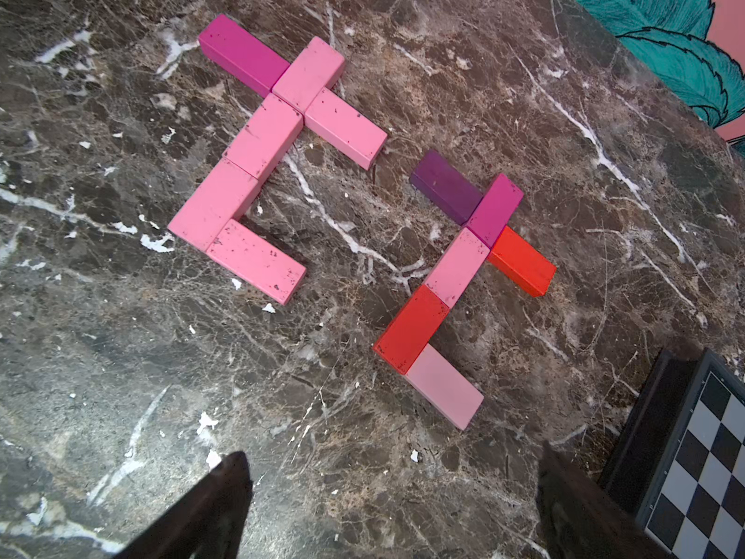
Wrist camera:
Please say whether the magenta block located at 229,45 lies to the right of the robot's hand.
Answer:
No.
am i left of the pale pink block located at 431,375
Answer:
Yes.
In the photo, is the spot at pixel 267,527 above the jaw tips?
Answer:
No.
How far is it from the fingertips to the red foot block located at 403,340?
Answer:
About 142 millimeters.
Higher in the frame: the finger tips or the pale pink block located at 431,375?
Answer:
The pale pink block located at 431,375.
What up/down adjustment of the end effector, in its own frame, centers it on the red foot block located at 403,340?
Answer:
Down by 52 millimeters.
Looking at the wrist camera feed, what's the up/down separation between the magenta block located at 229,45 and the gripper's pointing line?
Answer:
Up by 134 millimeters.
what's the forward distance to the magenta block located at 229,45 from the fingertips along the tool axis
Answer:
About 223 millimeters.
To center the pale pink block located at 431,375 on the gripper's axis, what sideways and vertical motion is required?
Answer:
Right by 28 millimeters; down by 74 millimeters.
